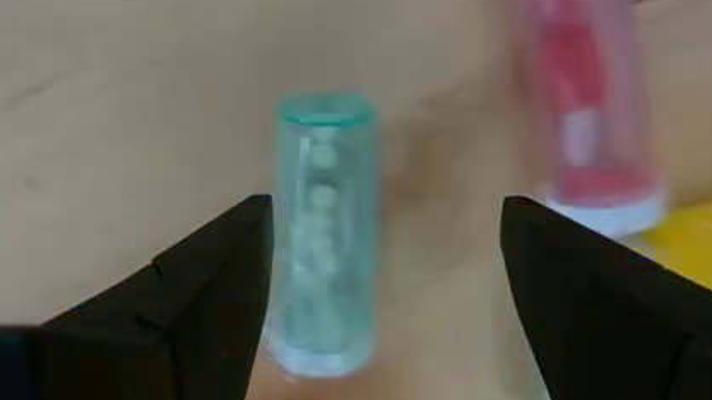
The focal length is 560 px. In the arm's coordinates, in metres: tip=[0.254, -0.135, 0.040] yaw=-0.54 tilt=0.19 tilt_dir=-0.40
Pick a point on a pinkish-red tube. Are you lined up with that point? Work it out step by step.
Pinkish-red tube: pixel (581, 82)
Spot straight below the gripper: (343, 152)
Offset right in the image ≈ 0.062 m
Offset up in the image ≈ 0.016 m
Image right, in the arm's axes = (cos(yaw), sin(yaw)) = (cos(-0.54), sin(-0.54)) = (0.858, -0.514)
Image up, in the arm's axes = (-sin(yaw), cos(yaw)) = (0.514, 0.858)
Move = offset right * image right + offset up * image up = 0.062 * (0.858, -0.514) + 0.016 * (0.514, 0.858) = (0.061, -0.018) m
Target = tip + move = (0.254, -0.135) + (0.061, -0.018) = (0.315, -0.153) m
Distance to move = sqrt(0.061^2 + (-0.018)^2) = 0.064 m
Lined up (within 0.02 m)? 0.064 >= 0.02, so no
